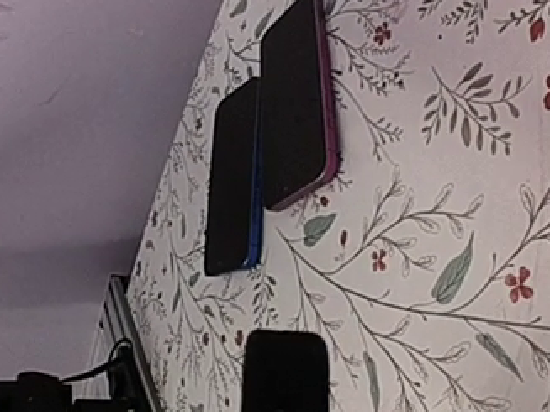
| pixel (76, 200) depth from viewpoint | 640 millimeters |
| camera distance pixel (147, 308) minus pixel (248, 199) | 172 millimeters |
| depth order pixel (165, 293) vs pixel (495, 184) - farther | pixel (165, 293) |
